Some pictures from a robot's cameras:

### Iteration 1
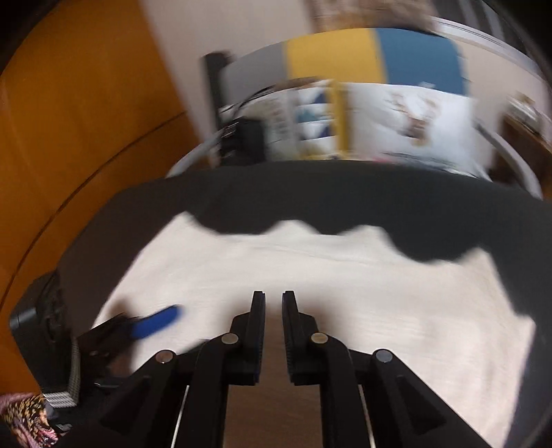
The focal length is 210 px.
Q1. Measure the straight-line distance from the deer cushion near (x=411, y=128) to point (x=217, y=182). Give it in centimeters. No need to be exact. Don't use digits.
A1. Sixty-two centimetres.

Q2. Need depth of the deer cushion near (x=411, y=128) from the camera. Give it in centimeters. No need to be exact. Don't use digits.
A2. Fifty-one centimetres.


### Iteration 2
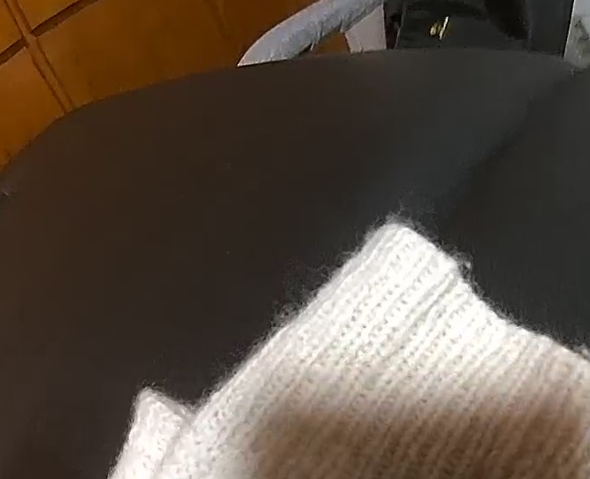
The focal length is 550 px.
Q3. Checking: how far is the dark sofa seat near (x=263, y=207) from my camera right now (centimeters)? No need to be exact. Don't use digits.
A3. Twenty-nine centimetres.

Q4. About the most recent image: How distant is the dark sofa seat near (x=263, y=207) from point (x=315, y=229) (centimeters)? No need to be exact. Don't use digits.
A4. Five centimetres.


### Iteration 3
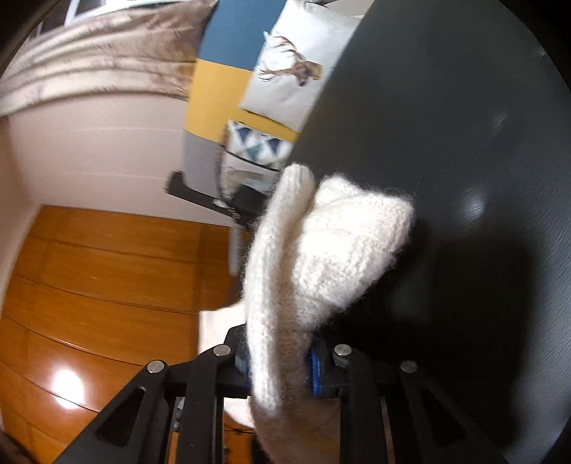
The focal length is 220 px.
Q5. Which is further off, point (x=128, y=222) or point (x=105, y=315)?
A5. Point (x=128, y=222).

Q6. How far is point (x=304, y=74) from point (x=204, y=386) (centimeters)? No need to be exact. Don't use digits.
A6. Seventy-seven centimetres.

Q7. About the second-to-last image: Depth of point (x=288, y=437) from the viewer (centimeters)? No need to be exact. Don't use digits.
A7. Twelve centimetres.

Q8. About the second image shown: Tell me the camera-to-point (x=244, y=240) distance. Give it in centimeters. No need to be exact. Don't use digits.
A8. Twenty-seven centimetres.

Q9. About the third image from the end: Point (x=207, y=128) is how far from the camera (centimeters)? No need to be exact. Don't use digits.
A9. One hundred thirty-six centimetres.

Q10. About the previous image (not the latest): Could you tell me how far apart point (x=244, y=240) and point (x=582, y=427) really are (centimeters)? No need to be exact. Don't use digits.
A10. Twenty centimetres.

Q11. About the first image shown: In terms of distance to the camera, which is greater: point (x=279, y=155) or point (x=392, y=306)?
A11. Point (x=279, y=155).

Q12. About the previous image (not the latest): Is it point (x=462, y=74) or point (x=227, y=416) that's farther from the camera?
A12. Point (x=462, y=74).

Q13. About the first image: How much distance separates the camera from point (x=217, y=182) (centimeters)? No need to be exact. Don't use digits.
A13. Forty-six centimetres.

